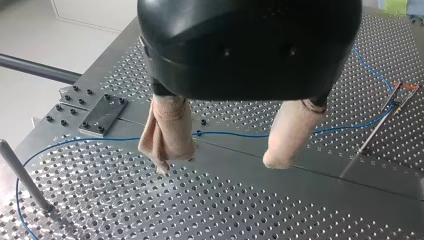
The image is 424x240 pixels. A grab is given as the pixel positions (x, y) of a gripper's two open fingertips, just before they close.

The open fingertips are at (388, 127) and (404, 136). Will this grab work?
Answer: No

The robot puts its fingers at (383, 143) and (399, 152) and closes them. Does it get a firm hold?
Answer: No

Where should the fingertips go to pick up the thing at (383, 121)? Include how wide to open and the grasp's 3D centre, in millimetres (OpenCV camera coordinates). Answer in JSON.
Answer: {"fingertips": [[369, 125], [384, 134]], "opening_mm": 28, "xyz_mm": [293, 0, 553]}

